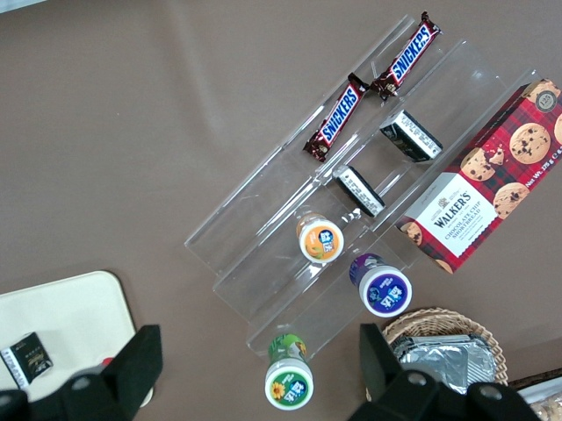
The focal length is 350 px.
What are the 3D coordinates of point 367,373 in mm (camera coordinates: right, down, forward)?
(30, 61, 130)

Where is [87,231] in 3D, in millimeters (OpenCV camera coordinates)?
(-318, 37, 561)

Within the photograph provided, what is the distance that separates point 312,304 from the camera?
1.887 feet

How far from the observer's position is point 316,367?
1.960 feet

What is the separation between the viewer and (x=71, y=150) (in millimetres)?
547

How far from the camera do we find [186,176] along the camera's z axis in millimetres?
560

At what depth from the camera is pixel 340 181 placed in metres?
0.451

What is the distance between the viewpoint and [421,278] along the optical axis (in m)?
0.588

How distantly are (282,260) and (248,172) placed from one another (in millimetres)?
153

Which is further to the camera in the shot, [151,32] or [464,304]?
[464,304]

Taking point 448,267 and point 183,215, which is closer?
point 448,267

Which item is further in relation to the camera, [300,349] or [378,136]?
[378,136]

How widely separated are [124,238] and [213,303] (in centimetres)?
17.9

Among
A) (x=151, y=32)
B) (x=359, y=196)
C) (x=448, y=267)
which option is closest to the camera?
(x=448, y=267)

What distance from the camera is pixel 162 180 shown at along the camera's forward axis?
55.8 cm

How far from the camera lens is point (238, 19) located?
538mm

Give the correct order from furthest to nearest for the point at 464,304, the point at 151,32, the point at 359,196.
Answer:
1. the point at 464,304
2. the point at 151,32
3. the point at 359,196

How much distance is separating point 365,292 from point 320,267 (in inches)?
5.96

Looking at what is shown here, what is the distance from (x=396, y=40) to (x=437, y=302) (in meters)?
0.433

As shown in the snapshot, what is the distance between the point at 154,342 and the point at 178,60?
0.511m

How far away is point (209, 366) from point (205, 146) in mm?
369

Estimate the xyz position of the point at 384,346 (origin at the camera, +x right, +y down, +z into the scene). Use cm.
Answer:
(3.3, 4.7, 11.9)

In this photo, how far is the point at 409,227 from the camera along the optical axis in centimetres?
41.7
